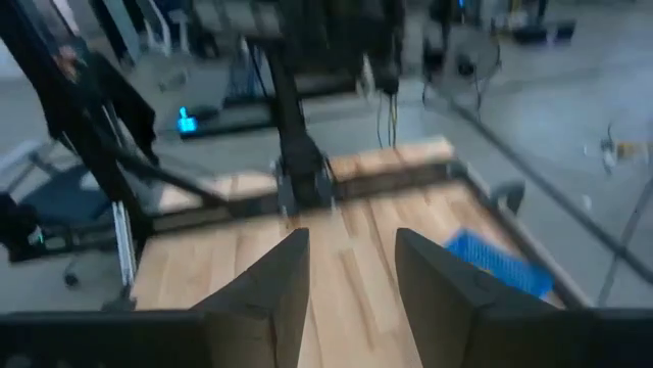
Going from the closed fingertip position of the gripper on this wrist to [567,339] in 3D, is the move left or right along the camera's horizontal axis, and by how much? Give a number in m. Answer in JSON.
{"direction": "right", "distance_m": 0.020}

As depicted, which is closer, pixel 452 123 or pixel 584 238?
pixel 584 238

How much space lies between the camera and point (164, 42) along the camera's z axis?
11.149ft

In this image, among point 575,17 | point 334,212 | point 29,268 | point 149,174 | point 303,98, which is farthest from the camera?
point 575,17

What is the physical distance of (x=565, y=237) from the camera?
1656mm

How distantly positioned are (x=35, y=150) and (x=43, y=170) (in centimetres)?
16.6

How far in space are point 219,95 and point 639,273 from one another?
6.360 feet

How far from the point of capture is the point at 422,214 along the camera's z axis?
70.2cm

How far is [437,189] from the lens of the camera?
0.759m

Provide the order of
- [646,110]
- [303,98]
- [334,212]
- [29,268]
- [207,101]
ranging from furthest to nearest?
[646,110] > [29,268] > [207,101] > [303,98] > [334,212]

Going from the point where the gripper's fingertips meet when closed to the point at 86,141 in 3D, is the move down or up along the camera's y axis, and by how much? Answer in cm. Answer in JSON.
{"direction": "up", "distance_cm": 9.4}

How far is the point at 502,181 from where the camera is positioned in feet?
6.705

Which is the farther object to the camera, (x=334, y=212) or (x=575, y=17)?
(x=575, y=17)

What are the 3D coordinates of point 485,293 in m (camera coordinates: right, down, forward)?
(0.032, 0.021, 0.065)

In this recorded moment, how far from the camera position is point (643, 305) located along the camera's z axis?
1.366 meters

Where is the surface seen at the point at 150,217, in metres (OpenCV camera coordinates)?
(-0.388, 0.070, 0.739)

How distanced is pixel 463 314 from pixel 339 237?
24.13 inches

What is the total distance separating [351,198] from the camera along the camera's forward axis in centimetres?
76.1

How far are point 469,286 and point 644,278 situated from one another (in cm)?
200.9

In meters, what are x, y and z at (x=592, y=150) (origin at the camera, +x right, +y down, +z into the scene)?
(1.814, -0.238, 2.206)

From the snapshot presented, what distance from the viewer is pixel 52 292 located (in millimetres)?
1676

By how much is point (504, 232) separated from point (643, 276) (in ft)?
4.553

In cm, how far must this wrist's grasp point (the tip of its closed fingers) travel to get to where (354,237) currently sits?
56.8

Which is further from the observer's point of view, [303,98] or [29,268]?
[29,268]

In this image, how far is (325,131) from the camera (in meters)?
2.715

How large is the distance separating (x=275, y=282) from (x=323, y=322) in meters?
0.507

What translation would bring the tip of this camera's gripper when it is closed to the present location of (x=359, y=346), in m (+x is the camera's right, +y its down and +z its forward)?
(0.044, 0.223, 0.389)
